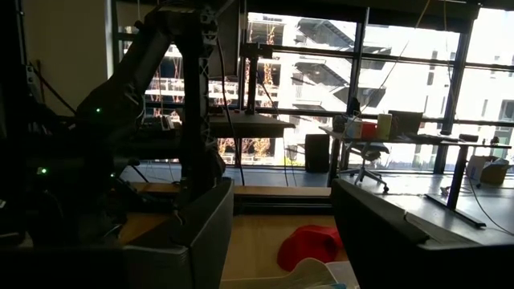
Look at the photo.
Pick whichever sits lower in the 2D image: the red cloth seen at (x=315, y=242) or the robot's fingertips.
The red cloth seen at (x=315, y=242).

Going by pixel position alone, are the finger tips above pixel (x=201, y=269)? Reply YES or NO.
YES.

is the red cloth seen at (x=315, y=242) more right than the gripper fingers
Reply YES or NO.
YES.

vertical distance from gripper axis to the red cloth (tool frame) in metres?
Down 0.262 m.

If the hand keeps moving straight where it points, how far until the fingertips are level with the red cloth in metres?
Approx. 0.264 m.

